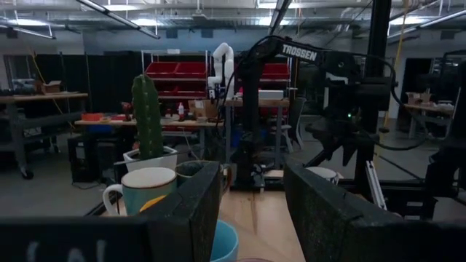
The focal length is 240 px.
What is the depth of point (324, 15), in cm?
477.9
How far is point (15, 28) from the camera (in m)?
4.636
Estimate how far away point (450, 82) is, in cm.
448.2
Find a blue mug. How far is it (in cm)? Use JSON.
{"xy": [226, 242], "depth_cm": 30.9}
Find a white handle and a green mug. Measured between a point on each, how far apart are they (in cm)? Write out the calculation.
White handle: at (115, 188), depth ≈ 42.9 cm
Green mug: at (149, 182), depth ≈ 40.2 cm
Difference across the image ≈ 7.5 cm
Depth difference = 42.9 − 40.2 = 2.7 cm
Distance = √(difference across the image² + depth difference²) = √(7.5² + 2.7²) = 8.0 cm
